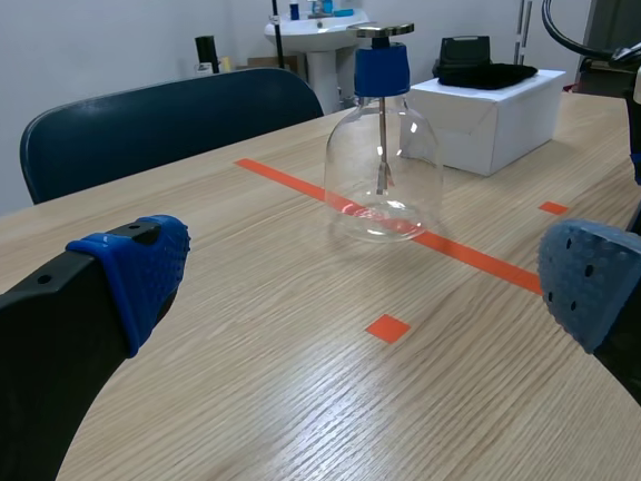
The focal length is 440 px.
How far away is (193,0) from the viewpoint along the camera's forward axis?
1974mm

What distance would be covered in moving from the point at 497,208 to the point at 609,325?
321mm

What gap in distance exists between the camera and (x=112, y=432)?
20.7 cm

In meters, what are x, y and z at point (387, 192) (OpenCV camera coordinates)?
(0.049, -0.035, 0.319)

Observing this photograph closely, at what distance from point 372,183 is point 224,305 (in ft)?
0.441

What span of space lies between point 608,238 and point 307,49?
233.9 centimetres

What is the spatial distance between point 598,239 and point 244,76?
0.644 m

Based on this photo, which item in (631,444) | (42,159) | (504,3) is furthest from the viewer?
(504,3)

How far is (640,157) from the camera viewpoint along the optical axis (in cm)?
35.5

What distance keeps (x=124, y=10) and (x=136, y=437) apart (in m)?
1.665

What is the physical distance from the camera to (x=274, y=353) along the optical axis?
246 mm

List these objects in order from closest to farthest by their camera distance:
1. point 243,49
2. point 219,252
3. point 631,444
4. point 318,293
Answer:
point 631,444 < point 318,293 < point 219,252 < point 243,49

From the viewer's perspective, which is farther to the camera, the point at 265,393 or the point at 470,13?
the point at 470,13

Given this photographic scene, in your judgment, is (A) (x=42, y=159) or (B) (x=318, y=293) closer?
(B) (x=318, y=293)

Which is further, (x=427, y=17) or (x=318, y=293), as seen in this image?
(x=427, y=17)

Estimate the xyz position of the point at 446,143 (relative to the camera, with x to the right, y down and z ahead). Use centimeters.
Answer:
(13.3, -10.3, 46.1)

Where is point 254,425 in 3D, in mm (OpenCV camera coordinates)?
(-31, 88, 206)

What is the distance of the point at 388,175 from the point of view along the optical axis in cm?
31.5

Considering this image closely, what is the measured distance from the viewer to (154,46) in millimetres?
1680

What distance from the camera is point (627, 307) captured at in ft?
0.254

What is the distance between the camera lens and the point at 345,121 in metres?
0.327

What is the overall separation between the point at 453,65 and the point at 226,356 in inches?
95.05

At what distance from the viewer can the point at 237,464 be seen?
0.189 metres
